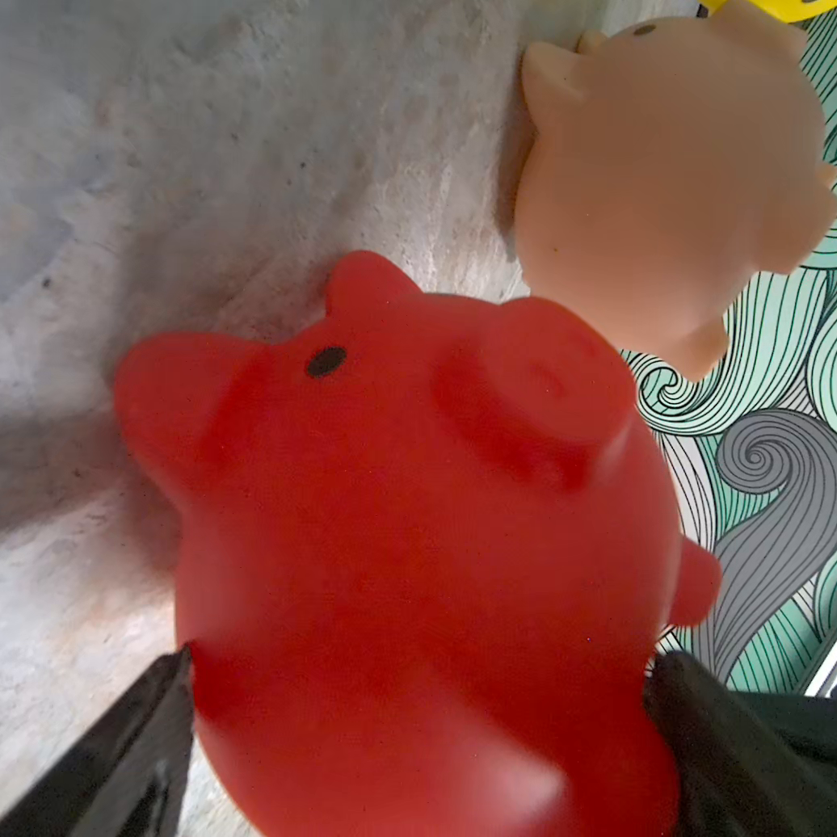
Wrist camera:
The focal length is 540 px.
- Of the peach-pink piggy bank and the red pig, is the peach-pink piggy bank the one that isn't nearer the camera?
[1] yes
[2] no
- 1
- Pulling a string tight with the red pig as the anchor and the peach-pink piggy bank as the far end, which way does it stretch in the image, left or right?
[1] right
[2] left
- 1
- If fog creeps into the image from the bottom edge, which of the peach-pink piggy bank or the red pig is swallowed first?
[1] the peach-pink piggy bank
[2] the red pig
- 2
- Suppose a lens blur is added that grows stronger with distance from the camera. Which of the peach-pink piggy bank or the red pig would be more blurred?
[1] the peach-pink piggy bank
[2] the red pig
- 1
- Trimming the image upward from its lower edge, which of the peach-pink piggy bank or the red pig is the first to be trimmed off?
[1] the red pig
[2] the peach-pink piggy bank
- 1
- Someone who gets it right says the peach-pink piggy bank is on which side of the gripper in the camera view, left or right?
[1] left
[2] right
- 2
